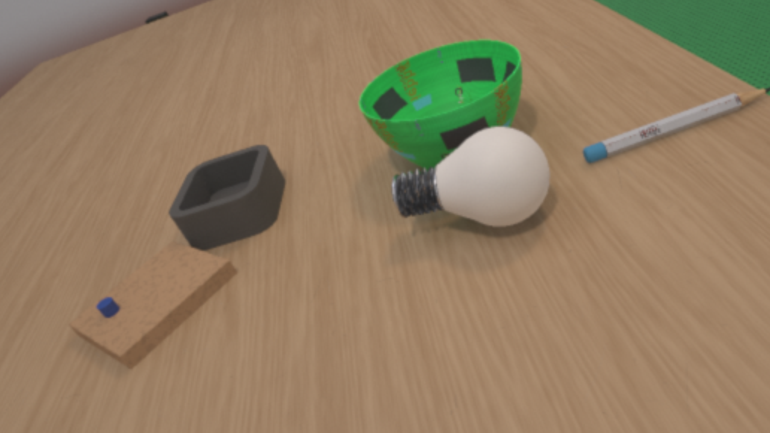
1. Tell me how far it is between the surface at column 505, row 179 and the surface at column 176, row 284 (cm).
21 centimetres.
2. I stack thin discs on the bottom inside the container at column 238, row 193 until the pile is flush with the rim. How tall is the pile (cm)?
2 centimetres.
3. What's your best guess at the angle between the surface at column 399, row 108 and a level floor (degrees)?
66°.
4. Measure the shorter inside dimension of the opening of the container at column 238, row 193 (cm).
5 centimetres.
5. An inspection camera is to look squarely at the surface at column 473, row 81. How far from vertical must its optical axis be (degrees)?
65°.
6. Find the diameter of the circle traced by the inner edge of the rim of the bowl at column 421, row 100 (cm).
11 centimetres.
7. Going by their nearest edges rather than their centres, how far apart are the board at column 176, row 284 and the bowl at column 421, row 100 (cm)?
12 centimetres.
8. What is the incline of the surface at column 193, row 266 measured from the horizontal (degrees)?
0°.
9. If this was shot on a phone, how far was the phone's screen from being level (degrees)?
57°.
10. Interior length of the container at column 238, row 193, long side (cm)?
6 centimetres.
